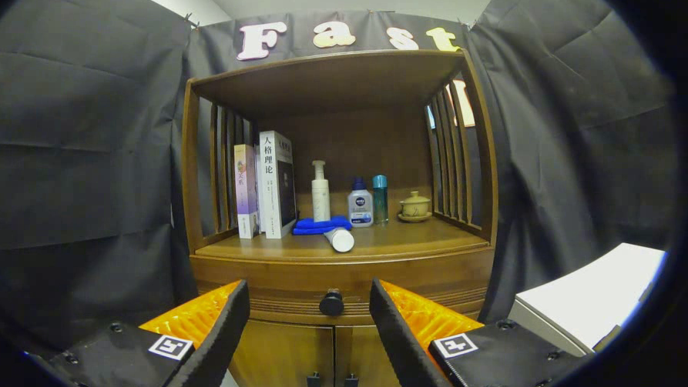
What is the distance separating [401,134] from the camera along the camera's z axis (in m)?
0.728

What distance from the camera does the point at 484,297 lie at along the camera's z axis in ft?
1.192

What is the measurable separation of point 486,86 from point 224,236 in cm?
155.3

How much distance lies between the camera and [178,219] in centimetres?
86.7

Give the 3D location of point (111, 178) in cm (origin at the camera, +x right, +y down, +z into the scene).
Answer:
(-84.5, -5.6, 62.9)

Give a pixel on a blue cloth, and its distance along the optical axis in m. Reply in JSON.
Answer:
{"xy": [319, 226], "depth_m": 0.573}

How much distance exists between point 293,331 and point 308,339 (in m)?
0.033

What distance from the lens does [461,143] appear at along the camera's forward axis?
0.486 meters

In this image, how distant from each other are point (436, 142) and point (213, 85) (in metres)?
0.600

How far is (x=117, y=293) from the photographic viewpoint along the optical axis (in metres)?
0.545

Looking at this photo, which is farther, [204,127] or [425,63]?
[204,127]

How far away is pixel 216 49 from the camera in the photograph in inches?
43.59

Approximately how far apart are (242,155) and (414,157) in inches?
18.96

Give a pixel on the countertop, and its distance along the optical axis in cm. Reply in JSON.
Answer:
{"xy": [384, 245], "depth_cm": 44.9}

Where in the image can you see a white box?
(593,298)

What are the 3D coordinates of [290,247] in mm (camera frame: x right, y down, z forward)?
(-100, 118, 462)

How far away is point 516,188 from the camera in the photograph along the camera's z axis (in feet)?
3.373

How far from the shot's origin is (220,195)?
21.73 inches

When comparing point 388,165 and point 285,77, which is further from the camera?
point 388,165

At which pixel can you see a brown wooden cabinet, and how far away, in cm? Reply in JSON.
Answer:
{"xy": [337, 268], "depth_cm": 37.6}

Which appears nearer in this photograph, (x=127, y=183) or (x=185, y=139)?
(x=185, y=139)

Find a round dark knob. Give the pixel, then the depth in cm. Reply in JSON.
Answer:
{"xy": [331, 303], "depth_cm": 34.8}

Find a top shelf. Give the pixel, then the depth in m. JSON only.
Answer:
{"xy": [330, 71], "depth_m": 0.443}
